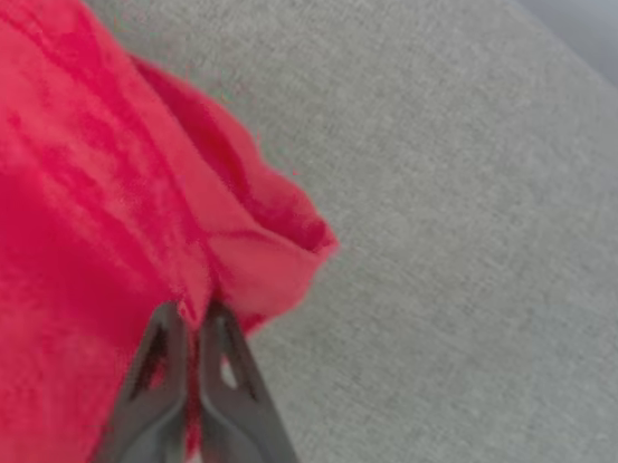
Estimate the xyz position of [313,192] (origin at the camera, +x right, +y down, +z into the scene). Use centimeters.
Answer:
(0.1, -1.3, 18.5)

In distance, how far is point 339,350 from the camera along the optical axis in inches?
7.44

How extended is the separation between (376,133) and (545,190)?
7.1cm

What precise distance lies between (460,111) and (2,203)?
15.7cm

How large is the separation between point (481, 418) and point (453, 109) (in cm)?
11.1

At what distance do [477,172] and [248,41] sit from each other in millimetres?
92

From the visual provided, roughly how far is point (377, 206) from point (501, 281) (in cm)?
5.6

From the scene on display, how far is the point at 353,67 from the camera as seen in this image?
19.4 cm

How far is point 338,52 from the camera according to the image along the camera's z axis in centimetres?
19.2

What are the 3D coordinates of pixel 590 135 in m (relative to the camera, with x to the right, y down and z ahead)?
(0.102, -0.035, 0.233)

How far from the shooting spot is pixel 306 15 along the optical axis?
7.40 inches

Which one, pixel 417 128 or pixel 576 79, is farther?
pixel 576 79

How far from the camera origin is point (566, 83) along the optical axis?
0.752 ft

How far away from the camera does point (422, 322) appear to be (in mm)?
201

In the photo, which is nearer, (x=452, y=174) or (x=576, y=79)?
(x=452, y=174)

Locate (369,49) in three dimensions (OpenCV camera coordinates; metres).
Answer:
(0.018, -0.060, 0.196)

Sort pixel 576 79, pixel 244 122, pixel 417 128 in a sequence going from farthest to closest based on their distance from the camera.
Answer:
pixel 576 79, pixel 417 128, pixel 244 122

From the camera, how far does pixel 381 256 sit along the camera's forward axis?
0.196m

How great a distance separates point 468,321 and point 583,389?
0.195 feet

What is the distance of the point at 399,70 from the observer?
0.200 m

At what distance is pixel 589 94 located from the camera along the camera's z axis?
23.3 cm

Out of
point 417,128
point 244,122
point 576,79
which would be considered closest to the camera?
point 244,122
